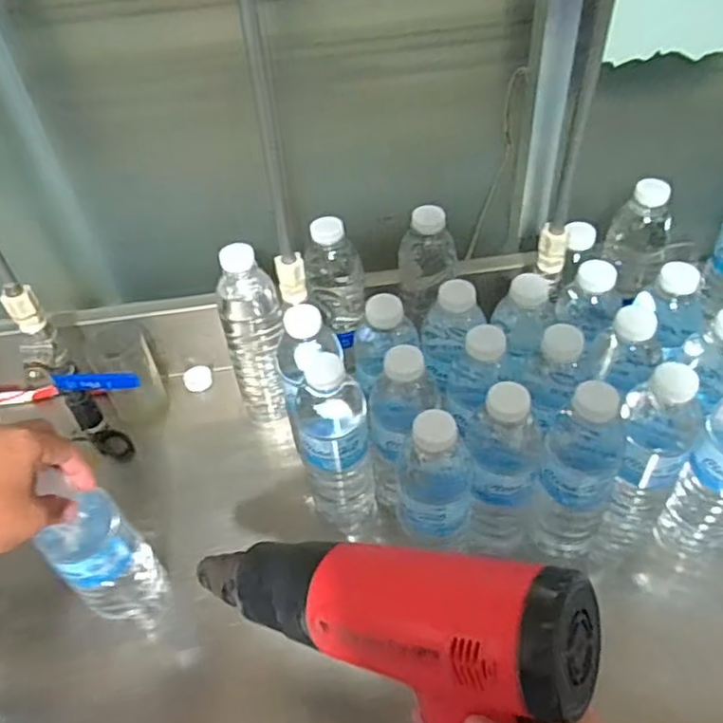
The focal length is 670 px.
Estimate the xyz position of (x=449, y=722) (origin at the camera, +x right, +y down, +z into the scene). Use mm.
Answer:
(46, 189, 350)

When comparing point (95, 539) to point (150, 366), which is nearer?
point (95, 539)

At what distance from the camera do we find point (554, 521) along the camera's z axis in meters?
0.574

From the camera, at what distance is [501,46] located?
0.871 m

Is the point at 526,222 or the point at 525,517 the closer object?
the point at 525,517

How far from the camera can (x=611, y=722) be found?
0.537 meters

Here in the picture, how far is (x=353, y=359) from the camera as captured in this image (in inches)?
23.91

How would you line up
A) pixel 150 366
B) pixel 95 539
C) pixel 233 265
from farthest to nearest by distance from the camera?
1. pixel 150 366
2. pixel 233 265
3. pixel 95 539

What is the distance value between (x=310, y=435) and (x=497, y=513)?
0.582 ft

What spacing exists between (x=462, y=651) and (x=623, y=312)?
0.319 m

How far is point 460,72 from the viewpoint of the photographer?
90.4cm

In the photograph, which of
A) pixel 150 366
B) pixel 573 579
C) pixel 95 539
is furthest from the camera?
pixel 150 366

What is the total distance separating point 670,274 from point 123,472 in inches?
25.80

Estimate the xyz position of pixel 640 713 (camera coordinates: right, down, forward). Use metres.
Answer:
(0.227, 0.285, 0.542)

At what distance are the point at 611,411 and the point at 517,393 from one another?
0.066 meters

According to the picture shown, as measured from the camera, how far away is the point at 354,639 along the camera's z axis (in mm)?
366

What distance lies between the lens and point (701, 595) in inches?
23.31

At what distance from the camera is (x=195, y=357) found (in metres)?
0.805

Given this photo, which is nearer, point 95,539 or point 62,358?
point 95,539

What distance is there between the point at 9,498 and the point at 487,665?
28.1 centimetres

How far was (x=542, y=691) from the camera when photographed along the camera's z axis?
0.305m

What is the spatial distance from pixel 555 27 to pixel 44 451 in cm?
54.1

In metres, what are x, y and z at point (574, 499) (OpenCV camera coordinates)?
(0.171, 0.111, 0.537)
